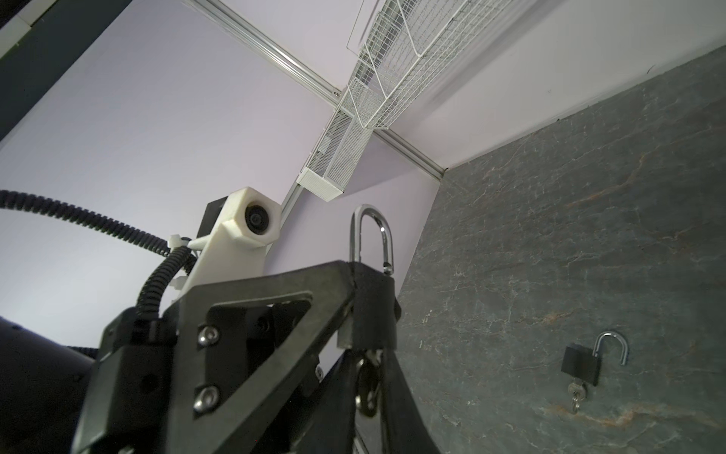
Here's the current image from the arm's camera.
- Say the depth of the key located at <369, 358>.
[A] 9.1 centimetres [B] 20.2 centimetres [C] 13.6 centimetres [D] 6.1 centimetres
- [A] 9.1 centimetres
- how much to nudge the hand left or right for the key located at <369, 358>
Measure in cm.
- right by 0.2 centimetres
